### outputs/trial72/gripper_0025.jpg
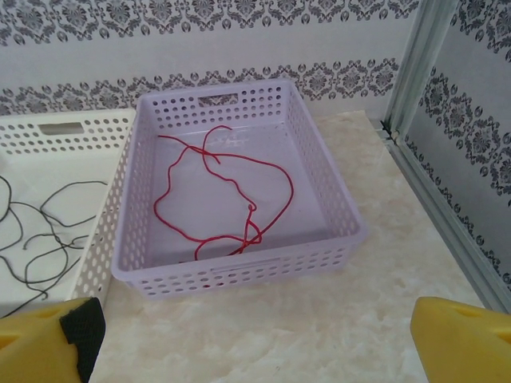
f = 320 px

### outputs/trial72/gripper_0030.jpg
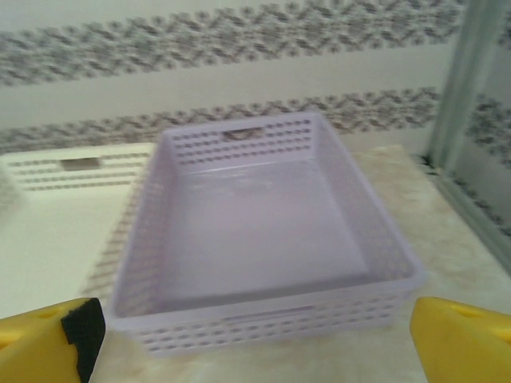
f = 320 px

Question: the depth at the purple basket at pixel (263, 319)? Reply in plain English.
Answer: Estimated at 255 mm.

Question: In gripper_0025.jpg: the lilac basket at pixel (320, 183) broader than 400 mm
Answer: No.

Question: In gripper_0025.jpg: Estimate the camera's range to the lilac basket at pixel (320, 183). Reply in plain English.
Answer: That's 425 mm.

